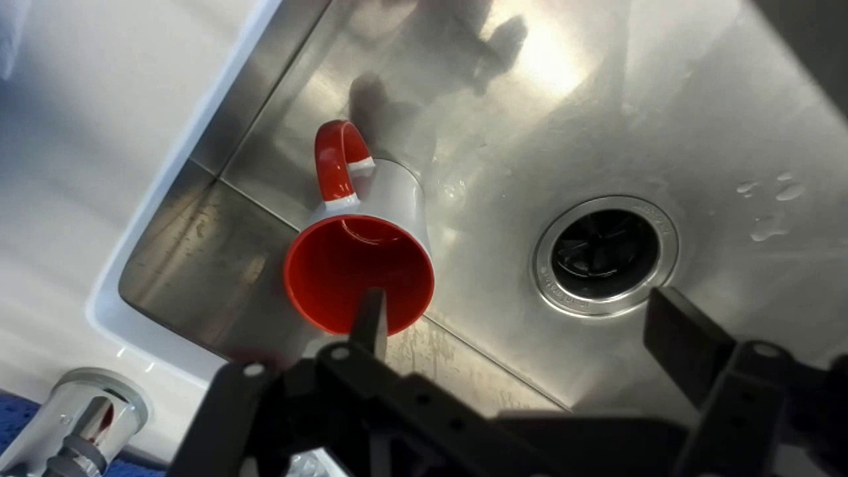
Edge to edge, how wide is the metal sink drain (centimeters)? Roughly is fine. Around 12 cm, I'd say.
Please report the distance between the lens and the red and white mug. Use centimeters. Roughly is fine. The camera is 37 cm from the red and white mug.
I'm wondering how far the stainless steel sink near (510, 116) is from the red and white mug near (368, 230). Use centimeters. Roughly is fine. ~13 cm
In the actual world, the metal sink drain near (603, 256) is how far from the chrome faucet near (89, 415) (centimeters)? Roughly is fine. Roughly 37 cm in a straight line.
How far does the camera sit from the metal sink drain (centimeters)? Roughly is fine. I'd estimate 42 cm.
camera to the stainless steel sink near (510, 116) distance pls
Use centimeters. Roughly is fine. About 34 cm from the camera.
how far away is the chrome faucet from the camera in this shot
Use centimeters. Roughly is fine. I'd estimate 22 cm.
